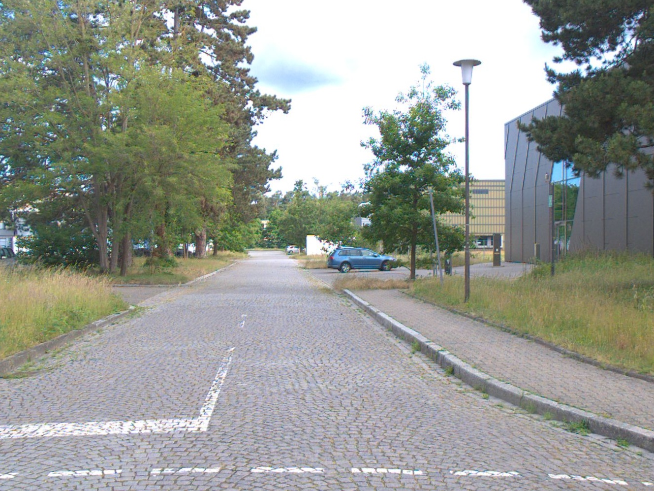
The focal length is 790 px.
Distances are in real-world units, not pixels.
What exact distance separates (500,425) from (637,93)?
1262 cm

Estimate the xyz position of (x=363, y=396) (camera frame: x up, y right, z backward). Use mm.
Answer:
(-1518, 382, -8418)

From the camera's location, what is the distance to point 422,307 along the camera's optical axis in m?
19.3

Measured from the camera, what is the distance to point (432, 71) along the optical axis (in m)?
30.7

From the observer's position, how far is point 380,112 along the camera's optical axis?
31.4 meters

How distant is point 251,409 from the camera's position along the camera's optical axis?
7.64 meters

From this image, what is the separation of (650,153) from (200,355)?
11.0m

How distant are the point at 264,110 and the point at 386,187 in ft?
61.3

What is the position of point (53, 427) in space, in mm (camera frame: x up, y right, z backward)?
(-1514, -2383, -6856)

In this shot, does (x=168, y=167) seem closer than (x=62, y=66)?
Yes

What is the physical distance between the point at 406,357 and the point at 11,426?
250 inches

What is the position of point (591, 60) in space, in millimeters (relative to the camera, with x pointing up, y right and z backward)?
(5016, 7538, -22941)

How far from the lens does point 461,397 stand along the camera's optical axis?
347 inches

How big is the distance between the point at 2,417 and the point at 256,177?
5803cm

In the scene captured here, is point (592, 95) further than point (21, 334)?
Yes

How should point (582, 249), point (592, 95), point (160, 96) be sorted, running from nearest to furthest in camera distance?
point (592, 95) → point (160, 96) → point (582, 249)

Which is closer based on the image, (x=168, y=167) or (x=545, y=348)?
(x=545, y=348)

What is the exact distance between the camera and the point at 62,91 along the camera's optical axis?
34301 millimetres

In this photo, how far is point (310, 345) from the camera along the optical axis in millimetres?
12494

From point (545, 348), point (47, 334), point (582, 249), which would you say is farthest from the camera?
point (582, 249)

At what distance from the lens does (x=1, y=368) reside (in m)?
10.5

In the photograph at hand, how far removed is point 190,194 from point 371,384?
26.3 meters

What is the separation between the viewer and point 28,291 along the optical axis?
49.5ft
